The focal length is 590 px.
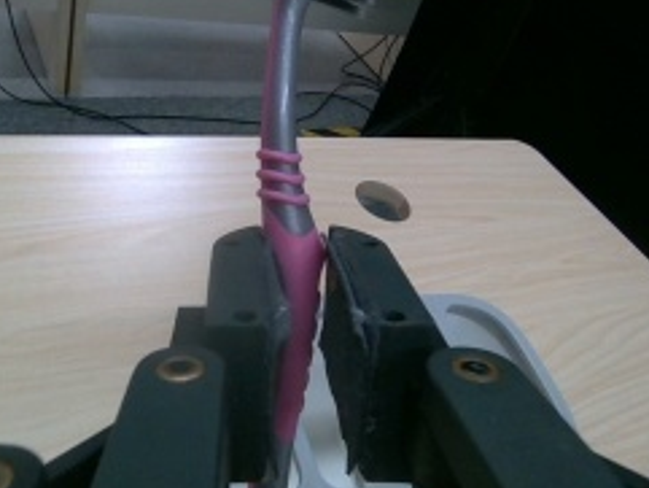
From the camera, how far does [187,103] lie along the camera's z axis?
174.0 centimetres

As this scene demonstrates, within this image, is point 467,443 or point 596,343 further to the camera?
point 596,343

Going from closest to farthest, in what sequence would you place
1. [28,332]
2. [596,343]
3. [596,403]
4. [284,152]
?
[284,152] → [28,332] → [596,403] → [596,343]

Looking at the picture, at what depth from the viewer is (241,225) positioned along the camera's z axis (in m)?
0.414

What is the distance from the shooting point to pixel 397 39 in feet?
7.022

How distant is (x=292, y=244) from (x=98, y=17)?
157.6cm

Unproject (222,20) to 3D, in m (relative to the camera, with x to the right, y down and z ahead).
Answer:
(-0.287, -0.622, 1.596)

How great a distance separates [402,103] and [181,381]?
1.690 metres

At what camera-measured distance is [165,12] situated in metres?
1.482

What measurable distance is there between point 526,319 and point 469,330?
215 millimetres

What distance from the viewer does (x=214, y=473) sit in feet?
0.178

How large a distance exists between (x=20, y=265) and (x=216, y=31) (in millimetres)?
1556

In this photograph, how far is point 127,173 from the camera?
408 millimetres

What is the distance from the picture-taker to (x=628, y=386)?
17.52 inches

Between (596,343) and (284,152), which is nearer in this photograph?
(284,152)

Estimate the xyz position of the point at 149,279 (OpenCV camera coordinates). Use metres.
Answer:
(-0.108, 0.022, 0.348)

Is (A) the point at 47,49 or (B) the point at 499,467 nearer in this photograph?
(B) the point at 499,467

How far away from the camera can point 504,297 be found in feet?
1.523

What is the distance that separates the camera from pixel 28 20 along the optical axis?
131.1 centimetres

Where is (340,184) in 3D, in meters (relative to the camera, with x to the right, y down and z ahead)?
(0.011, -0.049, 0.495)

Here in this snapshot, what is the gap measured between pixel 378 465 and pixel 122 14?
5.139 feet

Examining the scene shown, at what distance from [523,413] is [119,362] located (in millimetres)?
272

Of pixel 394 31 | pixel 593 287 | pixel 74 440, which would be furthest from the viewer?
pixel 394 31
